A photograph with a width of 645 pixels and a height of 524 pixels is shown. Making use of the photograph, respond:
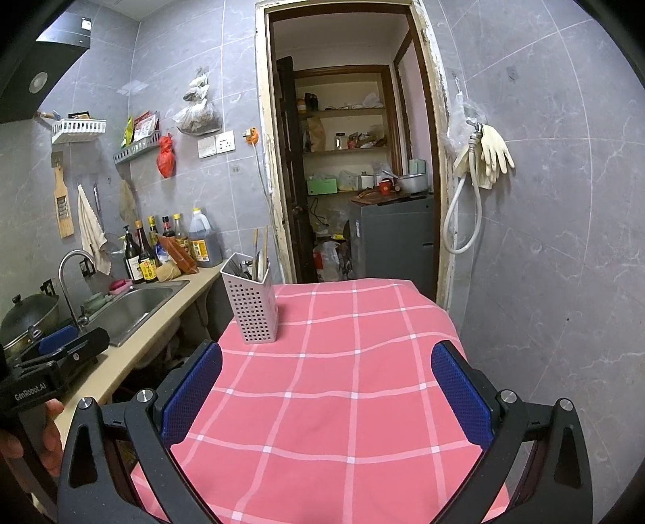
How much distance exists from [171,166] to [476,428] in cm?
118.1

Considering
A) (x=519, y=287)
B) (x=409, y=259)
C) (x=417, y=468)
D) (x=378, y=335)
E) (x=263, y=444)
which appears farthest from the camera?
(x=409, y=259)

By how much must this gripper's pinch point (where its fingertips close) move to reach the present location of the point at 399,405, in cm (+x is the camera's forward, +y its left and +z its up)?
(16.8, -10.3, -14.9)

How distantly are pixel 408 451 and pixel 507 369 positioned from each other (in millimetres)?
730

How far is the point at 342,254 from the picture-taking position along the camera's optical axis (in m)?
2.05

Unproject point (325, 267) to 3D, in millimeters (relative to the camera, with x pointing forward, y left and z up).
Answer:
(1963, -17, 32)

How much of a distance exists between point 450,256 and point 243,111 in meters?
1.06

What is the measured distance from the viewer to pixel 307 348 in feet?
1.52

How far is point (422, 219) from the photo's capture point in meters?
1.31

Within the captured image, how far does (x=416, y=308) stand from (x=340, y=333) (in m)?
0.17

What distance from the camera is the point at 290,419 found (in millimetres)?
296

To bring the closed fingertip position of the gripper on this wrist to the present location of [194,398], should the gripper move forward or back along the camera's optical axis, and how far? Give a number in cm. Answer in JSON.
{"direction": "back", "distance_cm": 5.0}

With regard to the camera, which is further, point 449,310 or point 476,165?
point 449,310

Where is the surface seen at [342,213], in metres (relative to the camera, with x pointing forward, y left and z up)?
(2.161, -0.169, 0.513)

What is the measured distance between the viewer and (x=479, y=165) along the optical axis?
69.5 cm

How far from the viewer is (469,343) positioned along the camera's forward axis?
1.01 meters

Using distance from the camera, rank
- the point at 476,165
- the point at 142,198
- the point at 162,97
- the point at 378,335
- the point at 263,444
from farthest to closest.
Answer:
the point at 142,198 > the point at 162,97 > the point at 476,165 > the point at 378,335 > the point at 263,444

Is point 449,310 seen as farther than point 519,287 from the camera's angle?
Yes

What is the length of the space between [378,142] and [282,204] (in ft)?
4.85

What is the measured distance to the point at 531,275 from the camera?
1.831 feet

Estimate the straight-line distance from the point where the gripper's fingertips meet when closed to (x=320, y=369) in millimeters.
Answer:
302

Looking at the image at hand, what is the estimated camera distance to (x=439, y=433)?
239 mm

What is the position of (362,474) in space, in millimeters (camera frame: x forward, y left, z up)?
(208, -44, -228)

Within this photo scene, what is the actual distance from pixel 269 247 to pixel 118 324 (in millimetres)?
740

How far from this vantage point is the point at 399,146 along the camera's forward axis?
1.87 m

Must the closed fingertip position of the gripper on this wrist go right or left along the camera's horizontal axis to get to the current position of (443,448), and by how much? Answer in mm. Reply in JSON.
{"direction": "right", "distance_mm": 143}

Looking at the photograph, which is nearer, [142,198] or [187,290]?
[187,290]
